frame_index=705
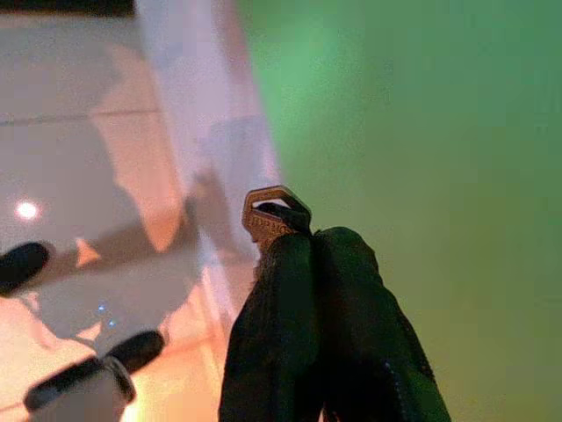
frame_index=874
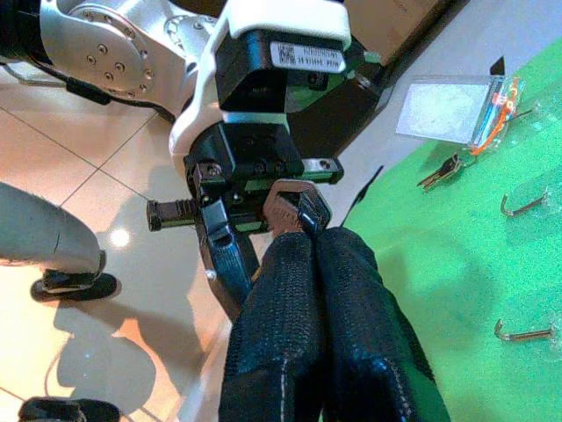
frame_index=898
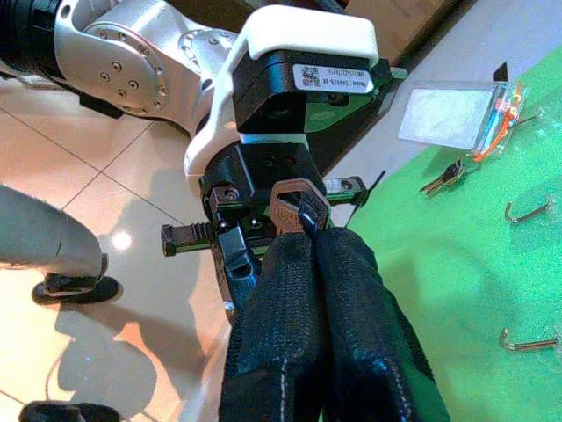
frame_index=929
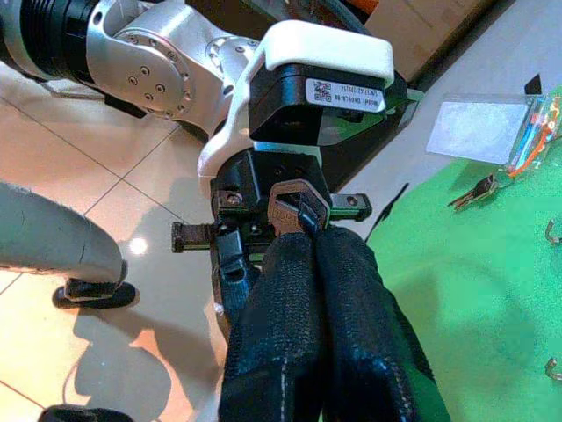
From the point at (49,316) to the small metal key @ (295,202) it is 82.9 centimeters.
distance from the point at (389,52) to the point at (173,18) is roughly 13.0 centimeters
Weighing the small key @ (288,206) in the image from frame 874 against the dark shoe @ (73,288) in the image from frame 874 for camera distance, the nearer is the small key.
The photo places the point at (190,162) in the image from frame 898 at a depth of 17.2 centimeters.
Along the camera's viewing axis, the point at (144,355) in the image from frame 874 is 78.3 centimeters out.
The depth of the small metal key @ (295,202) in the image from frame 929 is 11.1 centimeters.
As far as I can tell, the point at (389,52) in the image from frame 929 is 11.8 centimeters from the camera.
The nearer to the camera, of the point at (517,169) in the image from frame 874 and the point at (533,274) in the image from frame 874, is the point at (533,274) in the image from frame 874.
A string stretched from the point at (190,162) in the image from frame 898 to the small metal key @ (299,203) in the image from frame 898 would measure 8.4 centimeters.
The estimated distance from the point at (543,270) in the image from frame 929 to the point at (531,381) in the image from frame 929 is 7.1 centimeters.
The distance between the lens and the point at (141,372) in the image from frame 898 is 77.0 centimeters.
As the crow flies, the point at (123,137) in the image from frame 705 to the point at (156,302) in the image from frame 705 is 32.5 centimeters.
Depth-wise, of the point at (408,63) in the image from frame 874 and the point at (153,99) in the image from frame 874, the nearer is the point at (153,99) in the image from frame 874.
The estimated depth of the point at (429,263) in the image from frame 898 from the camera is 29.8 centimeters.
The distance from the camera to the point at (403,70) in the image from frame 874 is 78.4 centimeters.
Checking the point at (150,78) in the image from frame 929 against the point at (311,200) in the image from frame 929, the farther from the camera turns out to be the point at (150,78) in the image from frame 929.
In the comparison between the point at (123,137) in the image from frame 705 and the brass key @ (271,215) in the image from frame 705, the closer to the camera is the brass key @ (271,215) in the image from frame 705.
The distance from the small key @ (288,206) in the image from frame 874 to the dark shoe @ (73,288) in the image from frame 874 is 60.0 centimeters.
